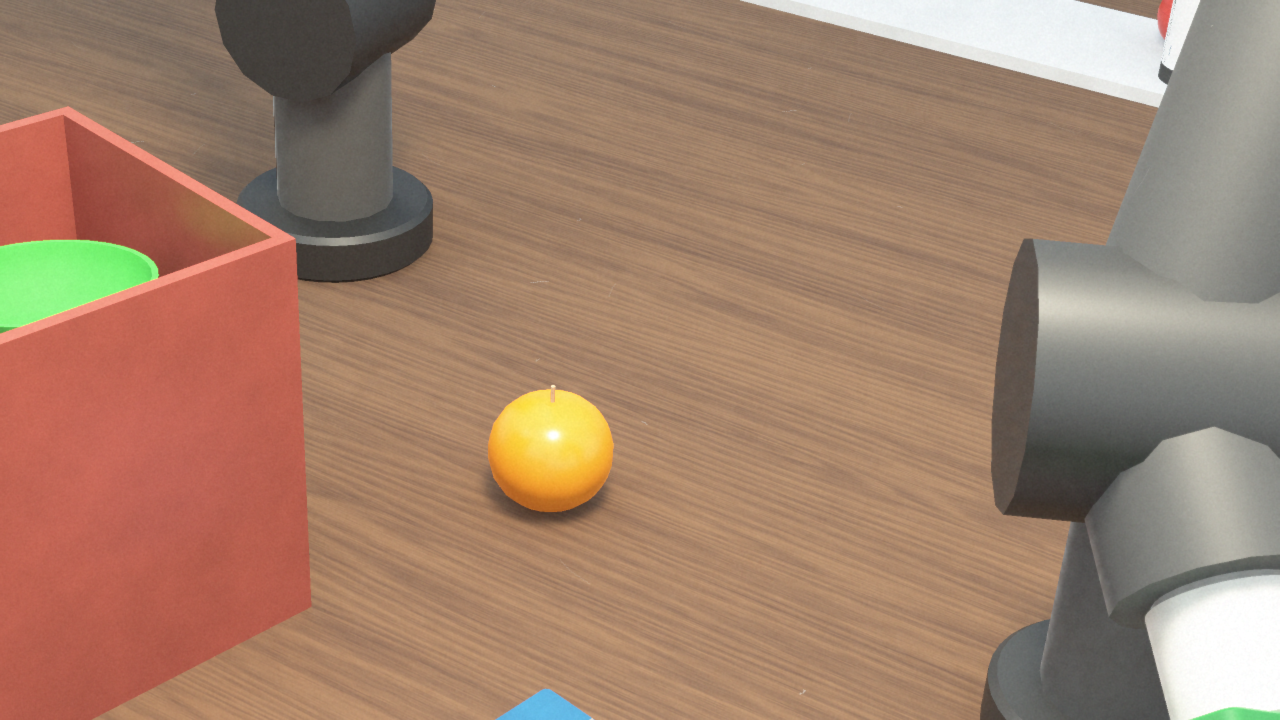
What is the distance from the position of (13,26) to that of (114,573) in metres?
0.941

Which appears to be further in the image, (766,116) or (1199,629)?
(766,116)

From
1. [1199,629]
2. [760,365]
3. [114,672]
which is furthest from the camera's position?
[760,365]

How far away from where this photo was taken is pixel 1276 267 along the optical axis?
0.579 m

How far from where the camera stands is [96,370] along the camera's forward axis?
838 mm

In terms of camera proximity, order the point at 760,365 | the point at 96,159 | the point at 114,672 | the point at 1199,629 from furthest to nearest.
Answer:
the point at 760,365
the point at 96,159
the point at 114,672
the point at 1199,629

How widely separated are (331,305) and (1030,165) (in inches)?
23.80

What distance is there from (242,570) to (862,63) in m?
0.945

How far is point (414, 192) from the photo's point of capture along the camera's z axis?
136.2 cm

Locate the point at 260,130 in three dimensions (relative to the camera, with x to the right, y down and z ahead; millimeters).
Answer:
(-307, -185, 1524)

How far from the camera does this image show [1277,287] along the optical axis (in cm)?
58.1

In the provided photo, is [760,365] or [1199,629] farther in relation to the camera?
[760,365]

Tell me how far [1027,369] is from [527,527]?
0.531m

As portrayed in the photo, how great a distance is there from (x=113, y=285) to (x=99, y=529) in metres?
0.141

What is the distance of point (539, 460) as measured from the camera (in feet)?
3.448

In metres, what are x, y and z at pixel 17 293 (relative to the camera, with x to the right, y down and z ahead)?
(-0.314, -0.034, 0.952)

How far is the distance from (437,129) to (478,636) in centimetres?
65.2

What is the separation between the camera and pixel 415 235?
132.9 centimetres

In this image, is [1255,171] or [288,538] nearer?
[1255,171]

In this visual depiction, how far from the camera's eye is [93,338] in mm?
830

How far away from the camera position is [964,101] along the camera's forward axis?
1.658 m

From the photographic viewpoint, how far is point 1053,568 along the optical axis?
1071 mm

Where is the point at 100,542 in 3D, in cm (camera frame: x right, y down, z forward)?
(-25.2, 8.5, 88.0)
